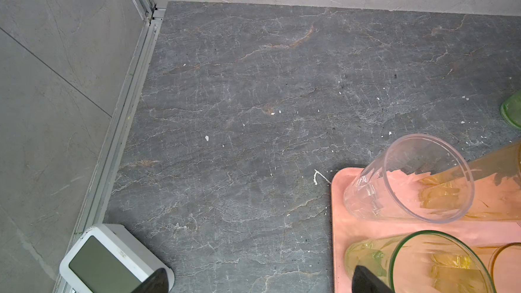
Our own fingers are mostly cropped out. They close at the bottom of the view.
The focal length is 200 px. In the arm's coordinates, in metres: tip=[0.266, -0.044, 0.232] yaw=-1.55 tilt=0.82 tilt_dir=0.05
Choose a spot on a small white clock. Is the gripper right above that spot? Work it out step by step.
Small white clock: at (109, 273)
Spot straight below the gripper: (263, 258)
Error right in the image: about -0.199 m
Error up in the image: about -0.014 m
Image right, in the arm's axes = (cos(yaw), sin(yaw)) = (cos(-1.55), sin(-1.55)) = (0.021, -1.000)
Image up, in the arm's axes = (-sin(yaw), cos(yaw)) = (1.000, 0.021)
Move = error right * image right + error up * image up = -0.199 * (0.021, -1.000) + (-0.014) * (1.000, 0.021) = (-0.018, 0.199) m
Goal = tip + move = (0.266, -0.044) + (-0.018, 0.199) = (0.248, 0.155) m
Length of the move = sqrt((-0.018)^2 + 0.199^2) = 0.200 m
Lined up (within 0.02 m)? 0.200 >= 0.02, so no
